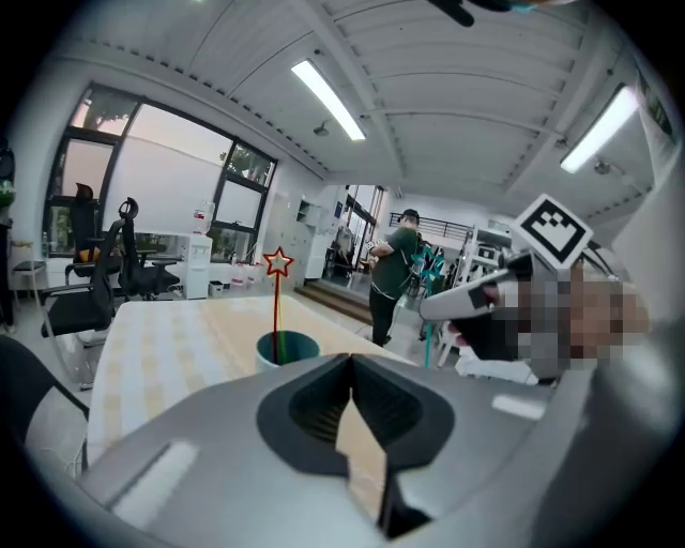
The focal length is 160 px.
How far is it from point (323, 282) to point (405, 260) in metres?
2.531

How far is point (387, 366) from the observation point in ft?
0.263

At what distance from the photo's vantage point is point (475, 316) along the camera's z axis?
133 millimetres

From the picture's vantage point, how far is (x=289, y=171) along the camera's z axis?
9.321ft

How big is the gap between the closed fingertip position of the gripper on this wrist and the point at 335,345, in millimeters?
333

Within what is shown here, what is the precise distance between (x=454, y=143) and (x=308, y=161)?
9.073 feet

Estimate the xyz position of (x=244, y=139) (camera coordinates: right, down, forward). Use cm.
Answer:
(-180.0, -234.8, 204.8)

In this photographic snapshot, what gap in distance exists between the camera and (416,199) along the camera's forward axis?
5.068 meters

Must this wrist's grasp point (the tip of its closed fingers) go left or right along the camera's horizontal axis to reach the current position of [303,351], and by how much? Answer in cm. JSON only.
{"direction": "left", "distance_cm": 7.0}

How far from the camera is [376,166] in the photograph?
2946 mm

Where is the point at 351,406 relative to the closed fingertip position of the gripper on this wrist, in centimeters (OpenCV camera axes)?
(-0.1, 17.4, 12.0)

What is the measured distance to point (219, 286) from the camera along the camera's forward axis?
1.961 m

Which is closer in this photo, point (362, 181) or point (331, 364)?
point (331, 364)

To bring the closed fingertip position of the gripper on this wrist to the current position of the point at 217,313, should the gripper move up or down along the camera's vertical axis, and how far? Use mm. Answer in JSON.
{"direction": "down", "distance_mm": 61}

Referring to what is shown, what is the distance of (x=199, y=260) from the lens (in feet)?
5.385

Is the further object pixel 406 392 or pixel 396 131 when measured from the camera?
pixel 396 131

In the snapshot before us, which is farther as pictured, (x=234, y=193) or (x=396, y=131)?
(x=234, y=193)

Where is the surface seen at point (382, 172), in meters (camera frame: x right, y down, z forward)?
(0.734, -2.111, 3.019)

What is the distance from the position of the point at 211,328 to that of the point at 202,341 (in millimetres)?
62

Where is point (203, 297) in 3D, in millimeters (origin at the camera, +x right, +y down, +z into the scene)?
(-1972, 323, 1776)

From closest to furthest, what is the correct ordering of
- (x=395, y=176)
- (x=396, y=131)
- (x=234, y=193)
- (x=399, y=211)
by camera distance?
(x=396, y=131) → (x=234, y=193) → (x=395, y=176) → (x=399, y=211)

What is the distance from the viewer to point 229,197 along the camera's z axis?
2262 mm

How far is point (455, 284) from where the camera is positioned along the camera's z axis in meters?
2.346

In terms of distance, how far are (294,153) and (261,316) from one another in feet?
11.164

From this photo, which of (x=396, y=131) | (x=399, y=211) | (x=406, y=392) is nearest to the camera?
(x=406, y=392)

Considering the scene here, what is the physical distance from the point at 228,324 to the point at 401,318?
3.052 meters

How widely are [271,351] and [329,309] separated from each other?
2.595m
